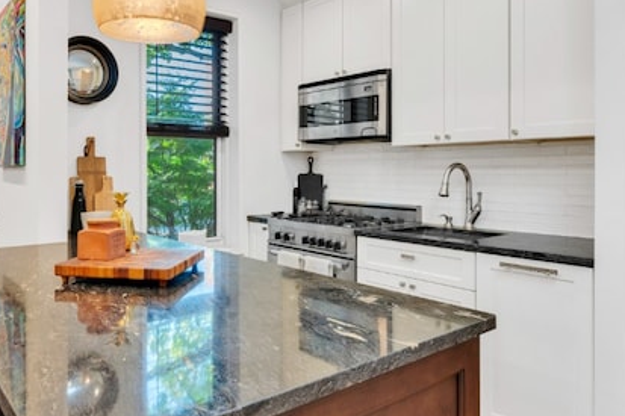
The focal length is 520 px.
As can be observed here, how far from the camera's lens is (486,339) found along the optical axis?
2568 mm

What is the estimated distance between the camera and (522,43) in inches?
108

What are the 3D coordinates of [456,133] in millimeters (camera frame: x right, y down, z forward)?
(793, -422, 3041)

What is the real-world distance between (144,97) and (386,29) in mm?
1616

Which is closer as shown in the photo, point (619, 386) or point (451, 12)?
point (619, 386)

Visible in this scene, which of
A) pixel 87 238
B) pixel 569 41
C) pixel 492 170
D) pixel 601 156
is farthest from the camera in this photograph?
pixel 492 170

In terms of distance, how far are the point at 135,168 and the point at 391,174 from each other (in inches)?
68.1

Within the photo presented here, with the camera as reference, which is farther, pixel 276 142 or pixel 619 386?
pixel 276 142

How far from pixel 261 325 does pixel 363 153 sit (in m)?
2.84

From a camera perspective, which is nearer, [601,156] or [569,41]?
[601,156]

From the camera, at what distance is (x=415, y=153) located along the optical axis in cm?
355

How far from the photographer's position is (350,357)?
0.95 meters

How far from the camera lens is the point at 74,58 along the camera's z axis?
2962 mm

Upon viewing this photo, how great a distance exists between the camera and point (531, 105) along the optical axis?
2.73 meters

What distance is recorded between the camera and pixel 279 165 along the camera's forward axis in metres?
4.09

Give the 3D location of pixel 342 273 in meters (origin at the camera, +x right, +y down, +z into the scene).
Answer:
(0.16, 0.37, 3.13)

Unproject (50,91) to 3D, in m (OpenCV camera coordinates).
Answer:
(-1.20, -0.53, 2.24)

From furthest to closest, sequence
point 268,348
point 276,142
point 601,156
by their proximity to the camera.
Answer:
1. point 276,142
2. point 601,156
3. point 268,348

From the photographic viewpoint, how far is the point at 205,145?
386 centimetres

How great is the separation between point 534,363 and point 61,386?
2119 millimetres

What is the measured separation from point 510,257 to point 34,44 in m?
2.37

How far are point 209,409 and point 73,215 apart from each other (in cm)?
241

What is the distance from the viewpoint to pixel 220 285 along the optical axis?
1488 millimetres
